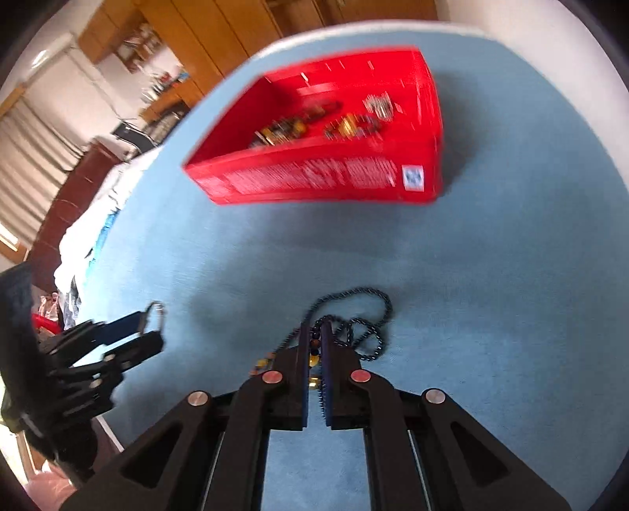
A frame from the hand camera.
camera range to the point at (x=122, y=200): 40.6in.
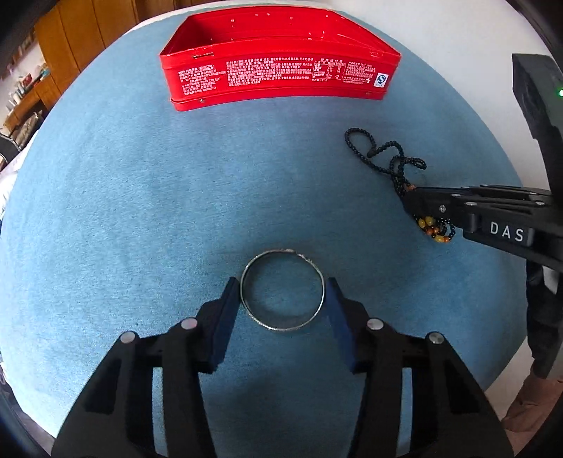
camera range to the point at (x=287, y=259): 5.0in.
